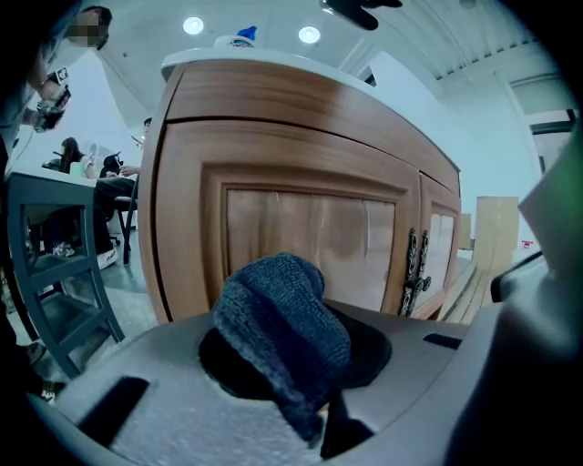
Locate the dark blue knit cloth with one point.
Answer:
(278, 337)

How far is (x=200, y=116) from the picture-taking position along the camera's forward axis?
0.069 metres

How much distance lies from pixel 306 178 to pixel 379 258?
11.5 centimetres

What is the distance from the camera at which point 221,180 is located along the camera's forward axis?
8.4cm

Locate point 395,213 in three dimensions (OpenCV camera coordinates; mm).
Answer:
(118, -20, 134)

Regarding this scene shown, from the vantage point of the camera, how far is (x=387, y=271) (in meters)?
0.141

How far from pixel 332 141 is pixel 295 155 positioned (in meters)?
0.037

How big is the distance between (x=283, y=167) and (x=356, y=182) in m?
0.065

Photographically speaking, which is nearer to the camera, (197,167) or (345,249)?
(197,167)

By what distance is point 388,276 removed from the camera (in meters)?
0.141

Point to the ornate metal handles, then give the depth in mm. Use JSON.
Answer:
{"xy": [410, 263], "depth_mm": 137}

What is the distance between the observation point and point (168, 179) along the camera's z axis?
7.0cm

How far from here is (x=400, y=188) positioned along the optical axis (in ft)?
0.418

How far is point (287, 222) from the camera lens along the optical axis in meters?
0.103

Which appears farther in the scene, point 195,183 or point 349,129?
point 349,129

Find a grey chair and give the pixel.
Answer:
(55, 264)

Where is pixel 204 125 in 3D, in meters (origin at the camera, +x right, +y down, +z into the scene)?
(-0.060, -0.074, 0.072)

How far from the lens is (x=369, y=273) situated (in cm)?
13.3

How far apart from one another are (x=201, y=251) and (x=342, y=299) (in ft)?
0.437
